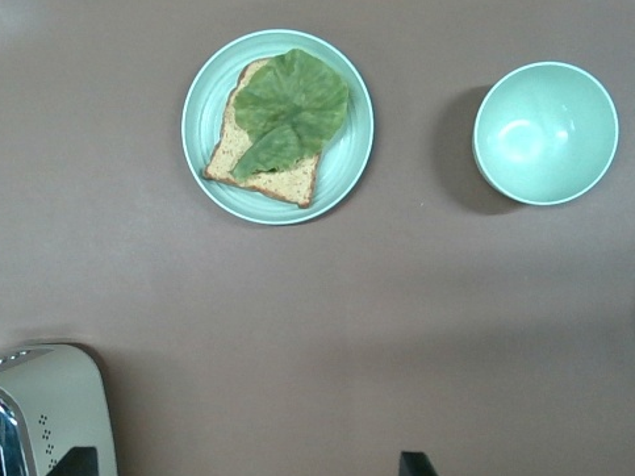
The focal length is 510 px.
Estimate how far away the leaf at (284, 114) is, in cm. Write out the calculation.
Actual span: about 15.0 cm
Edge pixels: (233, 175), (327, 66)
Apparent span = sqrt((327 - 233)^2 + (175 - 66)^2) = 144 px
Depth = focal length * actual span / apparent span = 510 * 15.0 / 144 = 53.1 cm
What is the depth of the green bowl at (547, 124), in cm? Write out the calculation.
Actual span: about 13.4 cm
Edge pixels: (473, 133), (617, 133)
Apparent span = 617 - 473 = 144 px
Depth = focal length * actual span / apparent span = 510 * 13.4 / 144 = 47.5 cm
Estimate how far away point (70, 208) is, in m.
0.57
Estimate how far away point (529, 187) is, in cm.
52.3
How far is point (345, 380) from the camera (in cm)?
56.9
